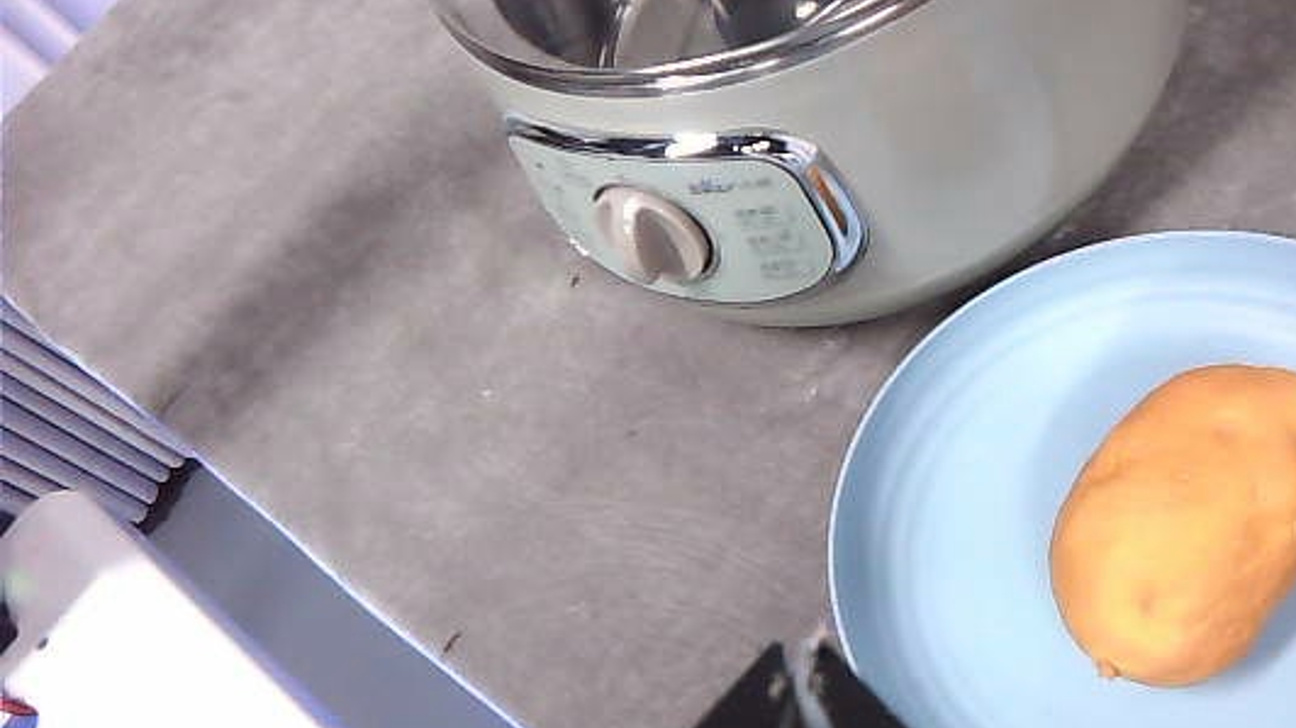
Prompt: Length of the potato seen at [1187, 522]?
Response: 92mm

